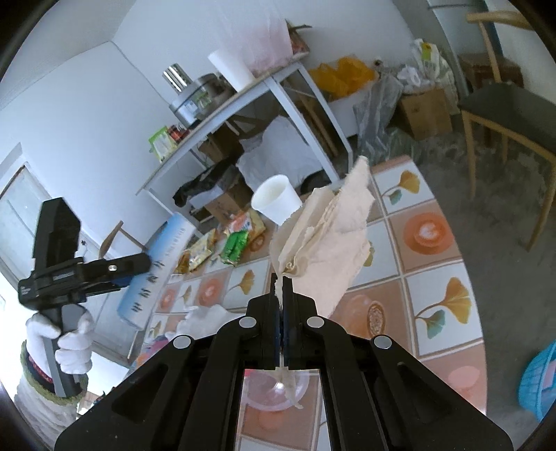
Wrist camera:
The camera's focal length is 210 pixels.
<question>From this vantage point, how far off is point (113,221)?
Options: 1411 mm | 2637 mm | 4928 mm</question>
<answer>1411 mm</answer>
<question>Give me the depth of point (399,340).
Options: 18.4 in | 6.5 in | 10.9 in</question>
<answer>6.5 in</answer>
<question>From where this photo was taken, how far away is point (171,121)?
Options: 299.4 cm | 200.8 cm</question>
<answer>200.8 cm</answer>
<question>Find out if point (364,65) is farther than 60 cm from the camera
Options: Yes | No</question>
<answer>Yes</answer>
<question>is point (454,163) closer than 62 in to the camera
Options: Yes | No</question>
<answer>Yes</answer>
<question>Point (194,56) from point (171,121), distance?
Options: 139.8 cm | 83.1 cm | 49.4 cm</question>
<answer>83.1 cm</answer>
